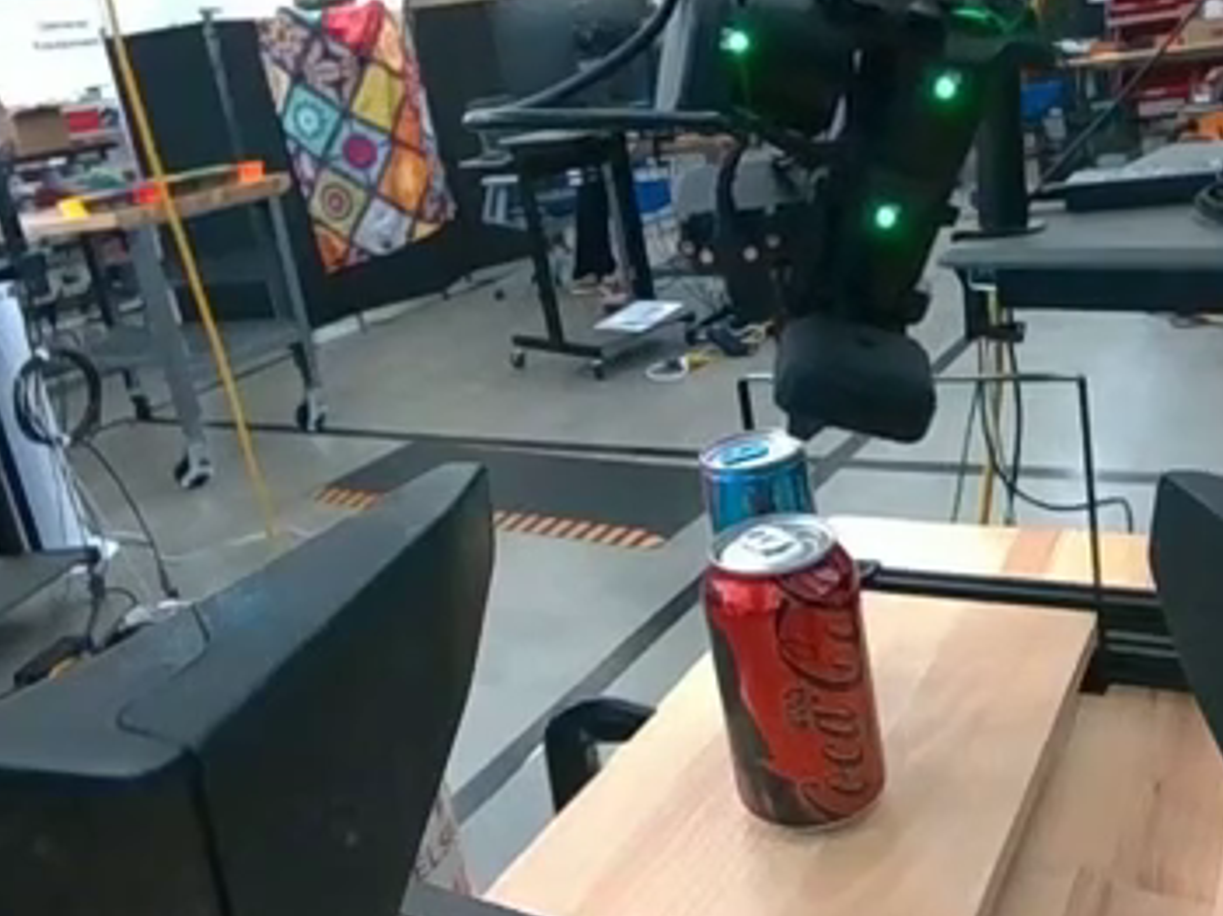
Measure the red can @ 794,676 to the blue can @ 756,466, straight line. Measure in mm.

111 millimetres

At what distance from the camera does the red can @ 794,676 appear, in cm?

45.7 centimetres

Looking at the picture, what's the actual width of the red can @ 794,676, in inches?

2.4 inches

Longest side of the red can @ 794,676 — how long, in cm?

13.1 centimetres

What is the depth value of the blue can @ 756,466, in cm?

53.8 centimetres

